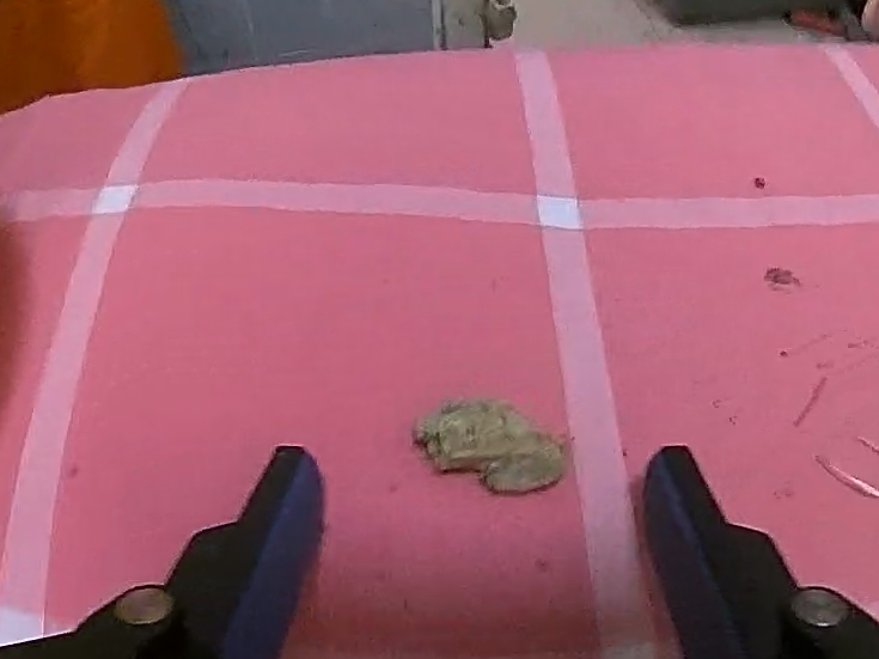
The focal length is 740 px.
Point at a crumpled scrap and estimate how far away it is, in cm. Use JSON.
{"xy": [489, 443], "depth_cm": 12.5}
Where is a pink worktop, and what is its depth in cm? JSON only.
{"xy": [352, 297], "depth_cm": 14.8}
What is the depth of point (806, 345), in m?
0.146
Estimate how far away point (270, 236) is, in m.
0.156
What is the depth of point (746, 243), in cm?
16.4
